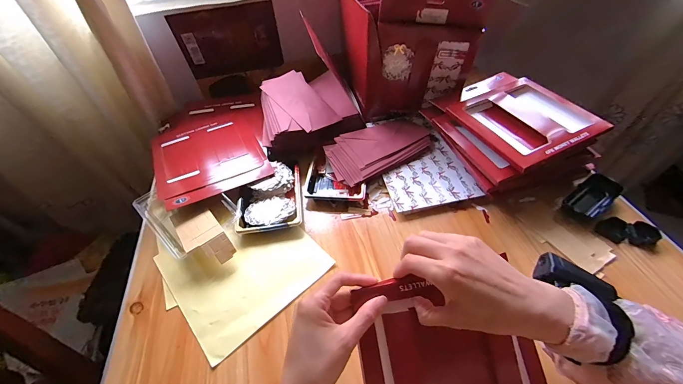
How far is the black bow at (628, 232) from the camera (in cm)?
45.9
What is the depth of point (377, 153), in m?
0.584
